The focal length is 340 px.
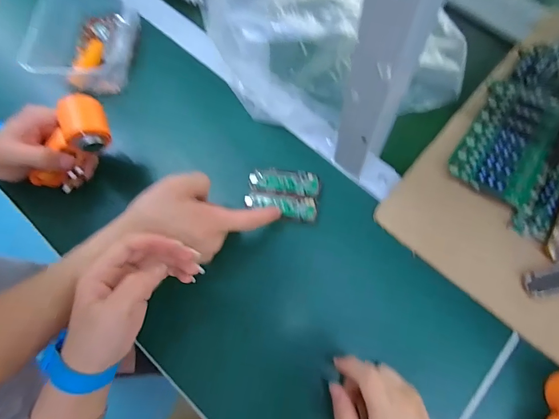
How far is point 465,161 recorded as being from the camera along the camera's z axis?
1.269ft

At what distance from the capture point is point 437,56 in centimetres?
38.3

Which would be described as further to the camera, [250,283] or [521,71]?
[521,71]

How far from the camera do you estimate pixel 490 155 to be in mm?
387

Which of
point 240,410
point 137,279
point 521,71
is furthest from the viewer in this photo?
point 521,71

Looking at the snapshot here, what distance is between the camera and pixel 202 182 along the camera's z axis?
358mm

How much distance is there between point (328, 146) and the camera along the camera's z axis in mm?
435

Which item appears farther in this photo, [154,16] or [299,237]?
[154,16]

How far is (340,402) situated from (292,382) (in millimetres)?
84

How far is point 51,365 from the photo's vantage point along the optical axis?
0.277 metres

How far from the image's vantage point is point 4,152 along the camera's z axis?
369 mm

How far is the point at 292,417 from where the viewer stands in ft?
1.185

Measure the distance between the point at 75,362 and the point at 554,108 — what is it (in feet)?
1.854

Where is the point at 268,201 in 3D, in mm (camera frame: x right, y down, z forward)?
(-12, -9, 408)

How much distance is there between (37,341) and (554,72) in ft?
2.151

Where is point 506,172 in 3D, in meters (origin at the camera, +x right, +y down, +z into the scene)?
(0.258, -0.042, 0.375)

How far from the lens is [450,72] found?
398mm

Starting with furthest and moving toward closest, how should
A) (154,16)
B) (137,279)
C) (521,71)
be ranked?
(154,16) > (521,71) > (137,279)

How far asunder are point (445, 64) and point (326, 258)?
265 millimetres

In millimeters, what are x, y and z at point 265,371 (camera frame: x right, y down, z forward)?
(-14, 178, 378)

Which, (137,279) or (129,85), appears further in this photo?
(129,85)

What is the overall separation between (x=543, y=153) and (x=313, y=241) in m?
0.292

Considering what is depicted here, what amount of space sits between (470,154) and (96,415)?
1.503 ft
